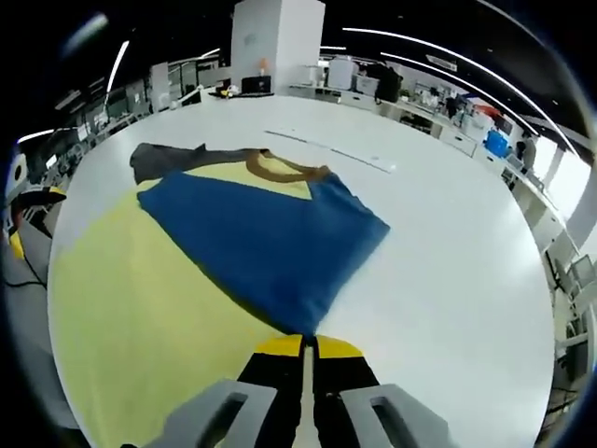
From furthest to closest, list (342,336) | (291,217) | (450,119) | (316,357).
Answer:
1. (450,119)
2. (291,217)
3. (342,336)
4. (316,357)

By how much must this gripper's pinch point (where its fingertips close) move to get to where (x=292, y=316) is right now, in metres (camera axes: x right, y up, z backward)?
(-0.020, 0.004, -0.002)

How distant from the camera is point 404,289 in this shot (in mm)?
156

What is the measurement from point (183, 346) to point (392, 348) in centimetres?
15.3

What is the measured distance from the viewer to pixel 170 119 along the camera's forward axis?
2.131 ft

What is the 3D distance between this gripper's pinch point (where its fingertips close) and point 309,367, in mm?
32

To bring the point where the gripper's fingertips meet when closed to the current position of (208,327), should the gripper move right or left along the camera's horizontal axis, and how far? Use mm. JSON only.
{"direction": "left", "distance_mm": 82}

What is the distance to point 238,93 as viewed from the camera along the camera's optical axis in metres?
0.933

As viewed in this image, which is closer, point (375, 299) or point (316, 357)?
point (316, 357)

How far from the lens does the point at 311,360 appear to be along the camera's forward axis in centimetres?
11.2

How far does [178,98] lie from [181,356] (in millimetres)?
1606

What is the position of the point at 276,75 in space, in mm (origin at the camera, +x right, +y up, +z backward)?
(-393, 2263, -1929)

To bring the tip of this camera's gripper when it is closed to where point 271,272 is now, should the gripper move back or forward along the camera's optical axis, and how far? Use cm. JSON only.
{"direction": "forward", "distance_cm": 2.6}

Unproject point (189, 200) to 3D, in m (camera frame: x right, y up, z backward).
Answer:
(-0.142, 0.053, -0.209)

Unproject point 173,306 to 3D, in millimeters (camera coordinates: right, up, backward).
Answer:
(-107, -51, -127)

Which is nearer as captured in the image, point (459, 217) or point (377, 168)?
point (459, 217)

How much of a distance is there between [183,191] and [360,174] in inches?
10.15

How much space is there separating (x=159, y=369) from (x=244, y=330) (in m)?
0.077

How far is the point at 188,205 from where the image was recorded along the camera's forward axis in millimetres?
202

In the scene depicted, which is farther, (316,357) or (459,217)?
(459,217)

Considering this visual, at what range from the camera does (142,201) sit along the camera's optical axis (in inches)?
8.11

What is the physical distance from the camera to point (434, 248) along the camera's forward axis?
0.191m

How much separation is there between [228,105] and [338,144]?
700mm

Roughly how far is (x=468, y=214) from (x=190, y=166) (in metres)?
0.479

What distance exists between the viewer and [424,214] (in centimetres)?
23.3

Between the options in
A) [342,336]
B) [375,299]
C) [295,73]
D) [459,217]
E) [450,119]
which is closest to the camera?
[342,336]

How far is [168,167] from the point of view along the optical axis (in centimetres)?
27.3
